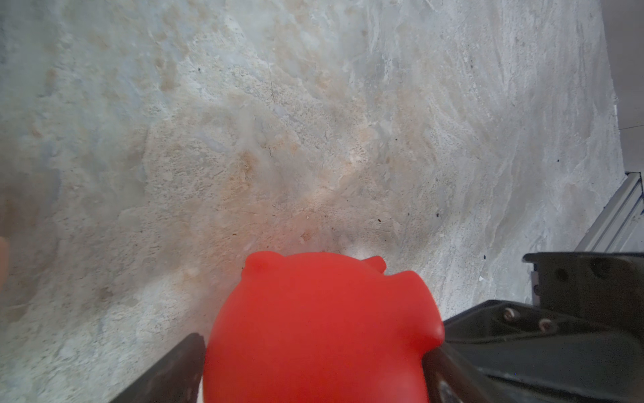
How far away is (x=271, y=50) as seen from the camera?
5.69 inches

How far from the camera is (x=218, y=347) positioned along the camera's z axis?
0.272 feet

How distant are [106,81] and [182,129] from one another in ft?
0.125

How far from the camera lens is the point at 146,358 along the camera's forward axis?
12.6 centimetres

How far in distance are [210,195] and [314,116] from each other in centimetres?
8.5

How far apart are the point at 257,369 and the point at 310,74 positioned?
6.30 inches

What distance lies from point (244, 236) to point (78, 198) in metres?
0.082

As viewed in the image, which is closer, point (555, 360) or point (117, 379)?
point (555, 360)

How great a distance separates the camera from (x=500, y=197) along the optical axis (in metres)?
0.250

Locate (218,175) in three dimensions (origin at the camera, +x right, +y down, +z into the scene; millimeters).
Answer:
(-57, -19, 135)

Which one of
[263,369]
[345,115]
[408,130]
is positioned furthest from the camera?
[408,130]

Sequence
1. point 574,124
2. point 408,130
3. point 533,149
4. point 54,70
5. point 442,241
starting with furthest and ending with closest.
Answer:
point 574,124
point 533,149
point 442,241
point 408,130
point 54,70

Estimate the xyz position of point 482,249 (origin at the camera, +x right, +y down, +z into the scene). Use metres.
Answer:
(0.180, 0.040, 0.240)

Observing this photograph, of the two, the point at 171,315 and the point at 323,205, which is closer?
the point at 171,315

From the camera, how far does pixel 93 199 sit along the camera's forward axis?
0.113m

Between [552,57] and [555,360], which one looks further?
[552,57]

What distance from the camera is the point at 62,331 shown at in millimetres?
111

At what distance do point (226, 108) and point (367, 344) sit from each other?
136 millimetres

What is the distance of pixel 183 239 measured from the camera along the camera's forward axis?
0.130 metres

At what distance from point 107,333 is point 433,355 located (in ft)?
0.515

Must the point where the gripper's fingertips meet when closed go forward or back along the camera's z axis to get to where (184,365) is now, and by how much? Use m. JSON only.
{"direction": "back", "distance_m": 0.018}

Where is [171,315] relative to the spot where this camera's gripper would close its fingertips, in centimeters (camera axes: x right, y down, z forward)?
(-8.2, 0.6, 3.4)

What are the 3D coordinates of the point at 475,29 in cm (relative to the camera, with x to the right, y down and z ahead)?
(16.0, -16.7, 22.3)

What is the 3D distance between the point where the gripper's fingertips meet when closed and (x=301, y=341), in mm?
24

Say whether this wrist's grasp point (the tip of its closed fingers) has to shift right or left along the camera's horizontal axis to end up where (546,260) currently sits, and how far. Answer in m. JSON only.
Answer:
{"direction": "right", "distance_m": 0.113}

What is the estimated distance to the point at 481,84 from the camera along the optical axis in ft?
0.756

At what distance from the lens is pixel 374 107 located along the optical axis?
0.178 meters
